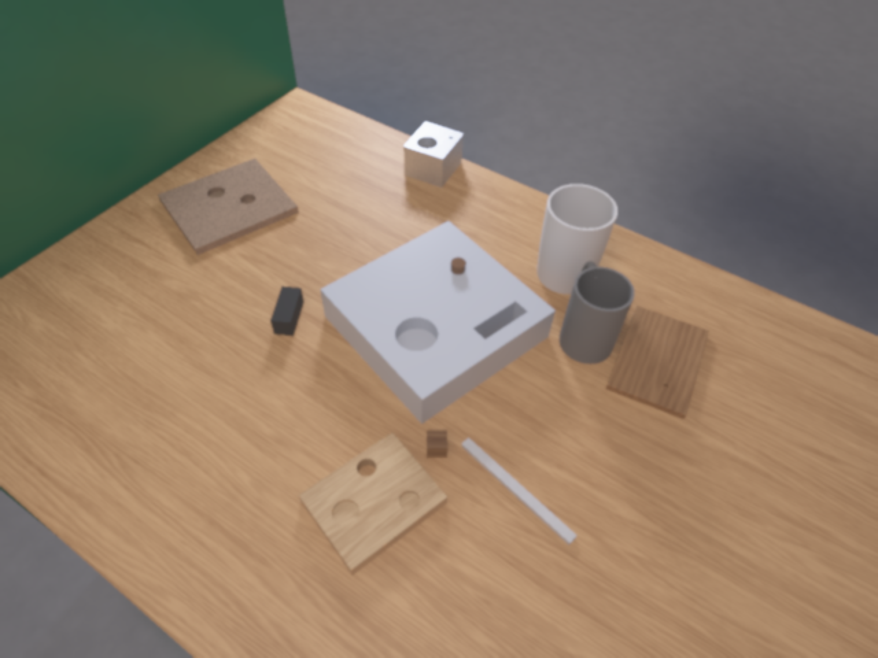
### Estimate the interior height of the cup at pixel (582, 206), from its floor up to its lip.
4 inches

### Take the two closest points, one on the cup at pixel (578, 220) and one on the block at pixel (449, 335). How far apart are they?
2 inches

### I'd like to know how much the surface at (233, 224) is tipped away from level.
1 deg

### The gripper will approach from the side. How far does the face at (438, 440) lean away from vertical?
88 deg

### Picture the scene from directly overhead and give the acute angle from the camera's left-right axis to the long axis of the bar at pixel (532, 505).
46 deg

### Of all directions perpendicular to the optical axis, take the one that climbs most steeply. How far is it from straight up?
51 deg

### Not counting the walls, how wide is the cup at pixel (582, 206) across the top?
3 inches

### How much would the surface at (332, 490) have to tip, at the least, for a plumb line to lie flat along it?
90 deg

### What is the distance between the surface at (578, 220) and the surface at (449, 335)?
10 inches

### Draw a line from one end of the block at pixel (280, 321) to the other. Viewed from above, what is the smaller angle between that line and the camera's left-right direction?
85 deg

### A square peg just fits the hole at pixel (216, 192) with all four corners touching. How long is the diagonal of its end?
1 inch

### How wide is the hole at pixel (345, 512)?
1 inch

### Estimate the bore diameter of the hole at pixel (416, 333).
2 inches

